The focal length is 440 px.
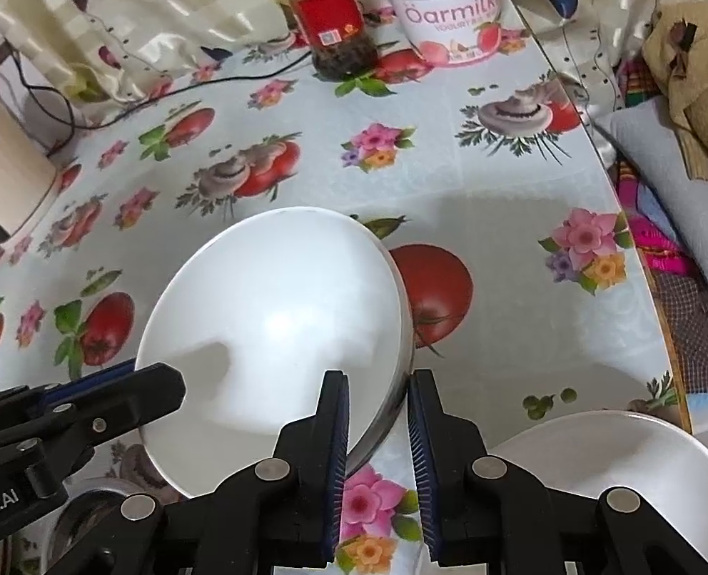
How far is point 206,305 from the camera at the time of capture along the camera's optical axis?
18.0 centimetres

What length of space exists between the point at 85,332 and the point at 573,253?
36.7 cm

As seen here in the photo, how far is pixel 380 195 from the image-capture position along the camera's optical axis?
289 millimetres

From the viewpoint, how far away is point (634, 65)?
446mm

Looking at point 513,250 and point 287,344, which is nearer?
point 287,344

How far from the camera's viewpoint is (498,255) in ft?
0.768

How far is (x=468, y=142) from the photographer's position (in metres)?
0.290

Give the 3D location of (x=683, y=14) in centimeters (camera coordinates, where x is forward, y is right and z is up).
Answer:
(31.9, 37.3, 30.8)

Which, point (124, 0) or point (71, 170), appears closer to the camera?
point (124, 0)

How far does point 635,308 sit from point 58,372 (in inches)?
16.41

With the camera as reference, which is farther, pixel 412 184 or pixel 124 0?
pixel 124 0

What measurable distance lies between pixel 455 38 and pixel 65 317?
42.7 centimetres

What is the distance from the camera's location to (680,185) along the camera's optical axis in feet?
1.234

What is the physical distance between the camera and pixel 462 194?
0.266m

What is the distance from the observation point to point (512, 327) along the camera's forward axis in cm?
21.0

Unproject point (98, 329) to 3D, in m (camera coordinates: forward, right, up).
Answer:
(0.317, -0.211, -0.037)

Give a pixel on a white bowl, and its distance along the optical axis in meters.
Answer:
(272, 311), 0.183 meters

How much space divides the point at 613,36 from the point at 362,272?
0.504 m
